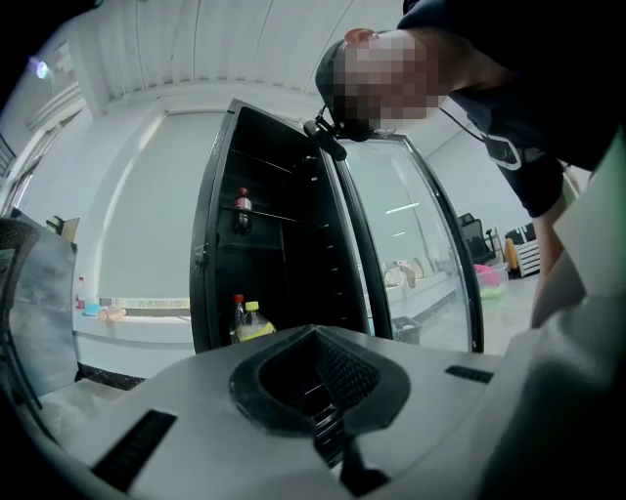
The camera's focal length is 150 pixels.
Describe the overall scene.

A wide fisheye view shows a pale room with a tall black cabinet standing with its glass door open. A person in dark clothing, whose face is pixelated, leans in from the upper right. Dark gripper jaws on a grey body fill the bottom of the view.

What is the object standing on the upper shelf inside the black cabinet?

A bottle with a red cap

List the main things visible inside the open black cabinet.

Bottles and shelves

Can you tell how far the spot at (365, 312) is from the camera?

Roughly 38.3 cm from the viewpoint.

